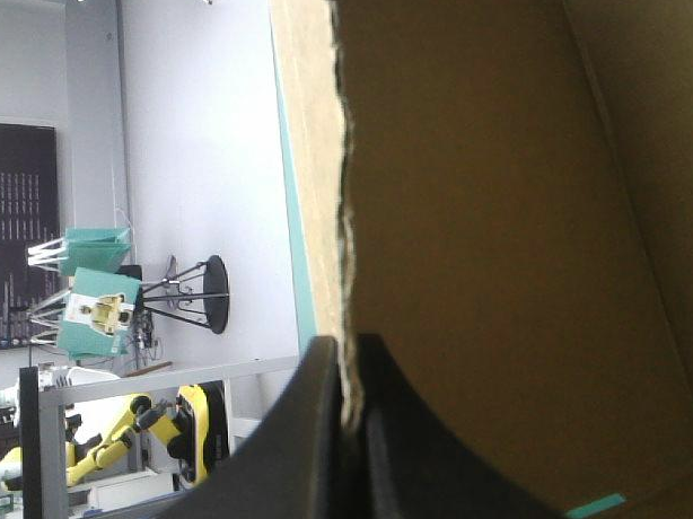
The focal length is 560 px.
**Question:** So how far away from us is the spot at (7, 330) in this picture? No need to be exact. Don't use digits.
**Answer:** Fifteen feet

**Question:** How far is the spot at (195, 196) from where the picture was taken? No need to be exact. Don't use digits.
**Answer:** Thirteen feet

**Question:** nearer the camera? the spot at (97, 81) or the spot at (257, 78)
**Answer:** The spot at (257, 78)

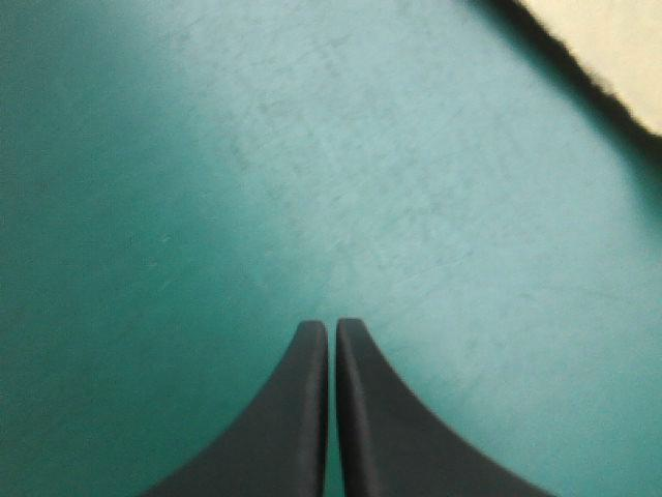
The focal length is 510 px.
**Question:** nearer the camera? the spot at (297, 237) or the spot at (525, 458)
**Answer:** The spot at (525, 458)

